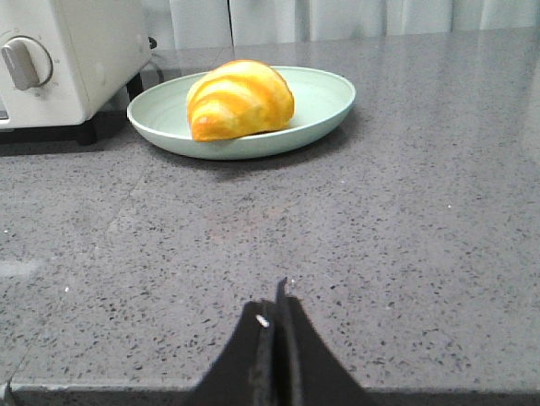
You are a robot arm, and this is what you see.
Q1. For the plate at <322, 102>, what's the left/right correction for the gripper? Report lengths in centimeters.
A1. Around 4.9 cm right.

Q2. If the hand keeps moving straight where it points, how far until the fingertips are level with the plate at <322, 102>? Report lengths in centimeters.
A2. I'd say 33.2 cm.

